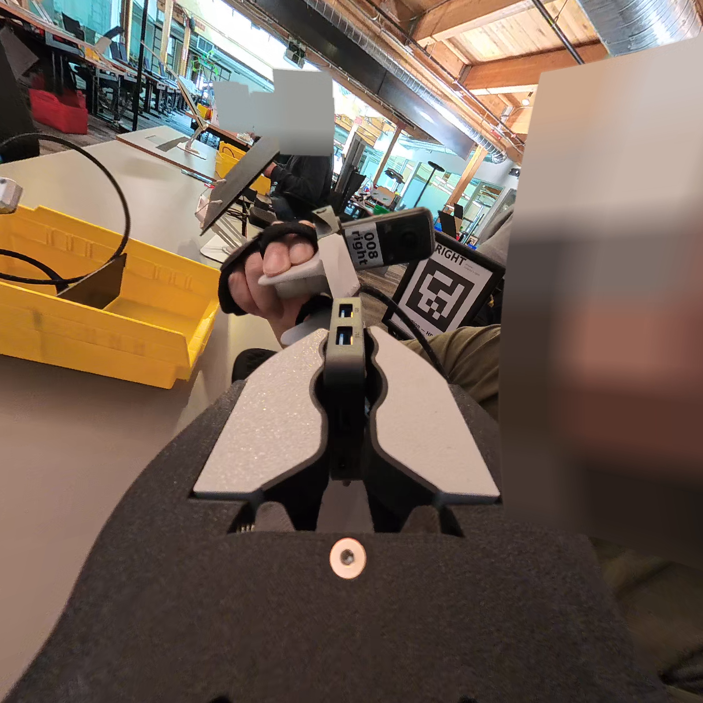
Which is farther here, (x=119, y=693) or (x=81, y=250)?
(x=81, y=250)

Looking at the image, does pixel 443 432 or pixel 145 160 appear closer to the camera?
pixel 443 432

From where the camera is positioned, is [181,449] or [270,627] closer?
[270,627]

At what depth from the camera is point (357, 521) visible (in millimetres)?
364

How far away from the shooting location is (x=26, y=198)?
2.123ft

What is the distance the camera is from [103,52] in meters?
3.796

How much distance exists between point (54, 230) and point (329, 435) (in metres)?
0.573

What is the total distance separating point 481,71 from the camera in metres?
4.866

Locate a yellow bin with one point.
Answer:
(114, 304)

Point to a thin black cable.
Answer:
[125,199]

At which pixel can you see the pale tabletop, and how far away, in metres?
(76, 437), 0.297 metres

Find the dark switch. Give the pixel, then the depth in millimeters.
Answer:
[344, 353], 99 millimeters

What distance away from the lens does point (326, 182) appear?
1889mm

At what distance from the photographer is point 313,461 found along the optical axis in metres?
0.069

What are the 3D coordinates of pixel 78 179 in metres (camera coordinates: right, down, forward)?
(-0.786, -0.494, 0.848)

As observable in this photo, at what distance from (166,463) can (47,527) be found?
287 millimetres

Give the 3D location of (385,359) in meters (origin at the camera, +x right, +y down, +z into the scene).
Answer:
(0.012, 0.003, 0.105)

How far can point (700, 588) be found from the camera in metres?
0.210

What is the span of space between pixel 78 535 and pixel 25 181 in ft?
3.000

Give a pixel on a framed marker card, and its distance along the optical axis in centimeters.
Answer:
(445,285), 79.9 centimeters

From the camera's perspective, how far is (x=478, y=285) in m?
0.740

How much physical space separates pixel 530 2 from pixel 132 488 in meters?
4.953
